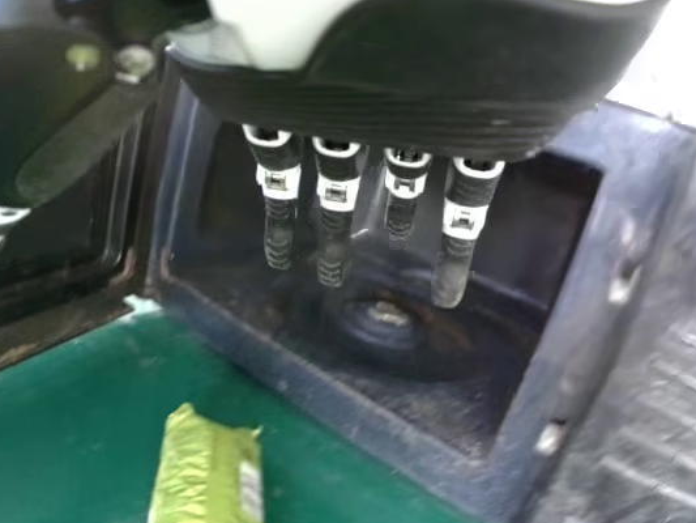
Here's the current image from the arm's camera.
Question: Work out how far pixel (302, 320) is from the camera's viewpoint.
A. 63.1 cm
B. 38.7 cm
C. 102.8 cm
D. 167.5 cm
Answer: B. 38.7 cm

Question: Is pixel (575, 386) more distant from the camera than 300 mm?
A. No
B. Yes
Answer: A. No

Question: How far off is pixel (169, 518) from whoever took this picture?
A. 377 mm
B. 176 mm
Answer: B. 176 mm

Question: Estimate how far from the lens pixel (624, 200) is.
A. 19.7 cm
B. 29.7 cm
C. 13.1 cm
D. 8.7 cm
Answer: A. 19.7 cm

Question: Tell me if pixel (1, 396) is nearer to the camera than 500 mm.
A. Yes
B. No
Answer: A. Yes

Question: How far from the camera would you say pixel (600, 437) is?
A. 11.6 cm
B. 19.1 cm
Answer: B. 19.1 cm

